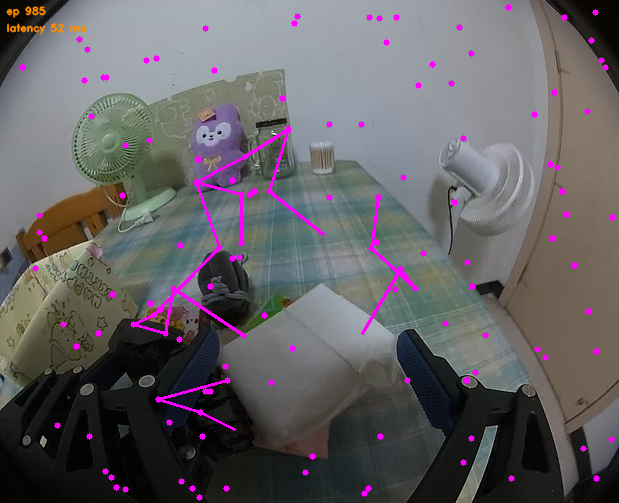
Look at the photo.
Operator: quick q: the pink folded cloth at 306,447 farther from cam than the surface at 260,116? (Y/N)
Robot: N
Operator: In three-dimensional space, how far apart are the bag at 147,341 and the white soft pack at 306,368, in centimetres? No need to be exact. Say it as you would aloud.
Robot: Nine centimetres
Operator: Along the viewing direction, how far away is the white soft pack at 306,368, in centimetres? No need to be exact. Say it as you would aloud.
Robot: Eleven centimetres
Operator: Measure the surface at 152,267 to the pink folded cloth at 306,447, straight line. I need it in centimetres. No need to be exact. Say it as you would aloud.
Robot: Thirty-one centimetres
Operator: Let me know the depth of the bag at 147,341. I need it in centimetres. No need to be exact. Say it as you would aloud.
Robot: Eleven centimetres
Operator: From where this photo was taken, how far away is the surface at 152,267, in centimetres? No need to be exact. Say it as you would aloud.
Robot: Twenty-nine centimetres
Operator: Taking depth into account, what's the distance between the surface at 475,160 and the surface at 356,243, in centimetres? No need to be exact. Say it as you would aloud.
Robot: Forty-six centimetres
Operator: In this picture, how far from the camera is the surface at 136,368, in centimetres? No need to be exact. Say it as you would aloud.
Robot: Ten centimetres
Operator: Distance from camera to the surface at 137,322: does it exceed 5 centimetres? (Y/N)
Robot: Y
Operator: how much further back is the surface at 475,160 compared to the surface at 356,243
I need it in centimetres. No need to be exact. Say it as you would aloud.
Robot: Sixteen centimetres
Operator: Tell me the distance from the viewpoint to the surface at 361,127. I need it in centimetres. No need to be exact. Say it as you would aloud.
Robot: Fifty-seven centimetres
